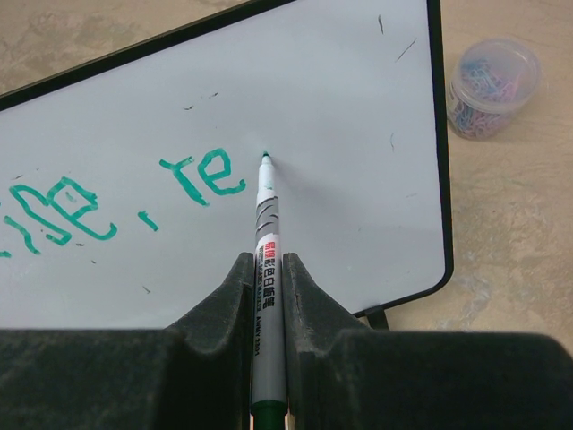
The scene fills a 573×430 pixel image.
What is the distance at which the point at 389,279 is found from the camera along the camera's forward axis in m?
0.257

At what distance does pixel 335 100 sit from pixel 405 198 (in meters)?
0.073

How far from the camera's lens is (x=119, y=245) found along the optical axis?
213 mm

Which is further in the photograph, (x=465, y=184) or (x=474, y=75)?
(x=465, y=184)

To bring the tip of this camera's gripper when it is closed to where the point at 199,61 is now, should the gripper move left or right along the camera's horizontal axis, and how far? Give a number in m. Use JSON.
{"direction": "left", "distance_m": 0.032}

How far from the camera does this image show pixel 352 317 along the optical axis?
0.084m

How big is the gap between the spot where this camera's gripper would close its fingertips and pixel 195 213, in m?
0.076

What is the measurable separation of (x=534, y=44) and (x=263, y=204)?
334 mm

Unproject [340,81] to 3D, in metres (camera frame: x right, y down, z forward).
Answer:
(0.025, -0.062, 0.182)

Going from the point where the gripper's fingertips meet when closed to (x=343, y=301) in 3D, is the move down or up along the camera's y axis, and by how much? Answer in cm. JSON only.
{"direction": "down", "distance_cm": 4.0}

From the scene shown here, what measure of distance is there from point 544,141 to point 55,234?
1.207 feet

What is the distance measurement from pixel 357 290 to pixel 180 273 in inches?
4.54

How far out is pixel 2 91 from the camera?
1.339ft

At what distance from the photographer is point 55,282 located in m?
0.220

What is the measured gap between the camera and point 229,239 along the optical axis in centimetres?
22.1

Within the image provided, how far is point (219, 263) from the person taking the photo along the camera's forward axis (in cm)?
22.9

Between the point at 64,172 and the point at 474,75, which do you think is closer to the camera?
the point at 64,172

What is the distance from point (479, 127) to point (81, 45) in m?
0.405

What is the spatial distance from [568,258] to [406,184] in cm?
17.7

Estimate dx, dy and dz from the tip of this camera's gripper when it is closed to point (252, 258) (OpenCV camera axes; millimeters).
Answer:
(-5, -3, -17)

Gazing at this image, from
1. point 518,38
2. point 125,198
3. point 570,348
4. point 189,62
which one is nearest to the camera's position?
point 189,62

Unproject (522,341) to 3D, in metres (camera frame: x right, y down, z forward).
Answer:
(0.022, 0.012, 0.036)

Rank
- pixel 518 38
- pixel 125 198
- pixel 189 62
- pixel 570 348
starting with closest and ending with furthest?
pixel 189 62 < pixel 125 198 < pixel 570 348 < pixel 518 38

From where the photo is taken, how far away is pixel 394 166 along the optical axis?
0.211 metres

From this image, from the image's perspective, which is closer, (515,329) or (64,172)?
(64,172)

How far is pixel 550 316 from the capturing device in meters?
0.290

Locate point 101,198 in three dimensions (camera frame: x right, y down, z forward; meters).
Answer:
(-0.095, -0.009, 0.196)
